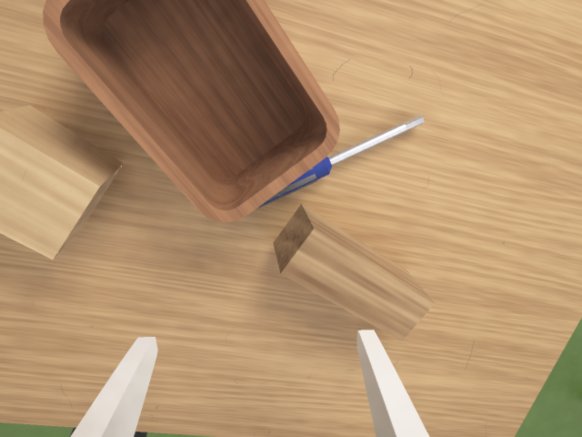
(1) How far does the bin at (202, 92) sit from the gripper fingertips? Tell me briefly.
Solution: approx 4.6 in
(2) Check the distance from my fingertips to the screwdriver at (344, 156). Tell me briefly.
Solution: Looks like 4.0 in.
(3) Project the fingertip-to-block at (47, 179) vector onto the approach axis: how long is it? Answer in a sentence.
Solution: I'd say 1.0 in.
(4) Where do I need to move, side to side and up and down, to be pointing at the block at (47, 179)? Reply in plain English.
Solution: 3.3 in left and 2.4 in up to line up with the block at (47, 179).
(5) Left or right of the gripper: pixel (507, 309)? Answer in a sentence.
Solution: For pixel (507, 309), it's right.
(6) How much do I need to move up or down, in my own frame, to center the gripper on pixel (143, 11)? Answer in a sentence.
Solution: That's 4.8 in up, gripper frame.
